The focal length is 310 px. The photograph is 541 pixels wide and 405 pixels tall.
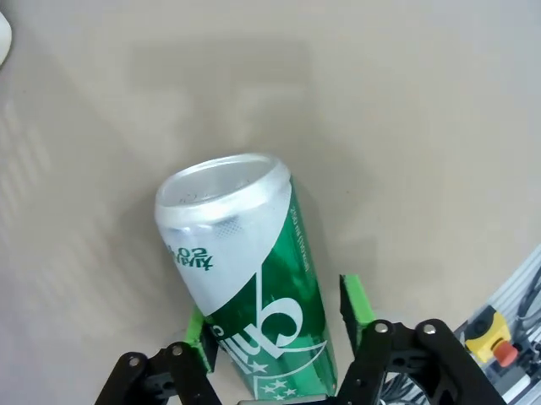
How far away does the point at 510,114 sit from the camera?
152mm

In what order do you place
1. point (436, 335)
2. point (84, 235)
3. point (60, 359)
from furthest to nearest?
point (60, 359) → point (84, 235) → point (436, 335)

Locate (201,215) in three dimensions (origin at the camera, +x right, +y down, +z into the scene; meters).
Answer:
(-0.021, 0.002, 0.089)

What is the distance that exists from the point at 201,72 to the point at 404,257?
0.497 ft

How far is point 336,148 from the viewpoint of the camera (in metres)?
0.142

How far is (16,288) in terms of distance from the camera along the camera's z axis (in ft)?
0.454

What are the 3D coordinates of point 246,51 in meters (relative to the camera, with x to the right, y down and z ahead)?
(-0.011, -0.067, 0.120)

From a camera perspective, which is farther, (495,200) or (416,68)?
(495,200)

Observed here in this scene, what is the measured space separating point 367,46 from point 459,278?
17.2 cm

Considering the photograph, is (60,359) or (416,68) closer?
(416,68)

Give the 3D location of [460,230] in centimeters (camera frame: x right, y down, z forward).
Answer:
(12.3, 1.5, 17.6)

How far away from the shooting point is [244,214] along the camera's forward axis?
0.294 ft

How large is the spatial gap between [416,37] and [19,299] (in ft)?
0.911

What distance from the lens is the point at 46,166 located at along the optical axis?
0.394 ft

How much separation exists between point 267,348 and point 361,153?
0.099 meters

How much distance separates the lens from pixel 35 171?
120 mm

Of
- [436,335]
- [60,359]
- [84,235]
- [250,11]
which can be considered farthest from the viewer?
[60,359]

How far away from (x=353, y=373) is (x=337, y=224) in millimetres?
87

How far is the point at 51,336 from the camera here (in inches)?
6.07

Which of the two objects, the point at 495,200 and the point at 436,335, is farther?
the point at 495,200

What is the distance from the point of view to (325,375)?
12.9 cm

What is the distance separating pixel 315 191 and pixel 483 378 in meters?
0.111

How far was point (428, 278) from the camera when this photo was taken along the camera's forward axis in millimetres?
185
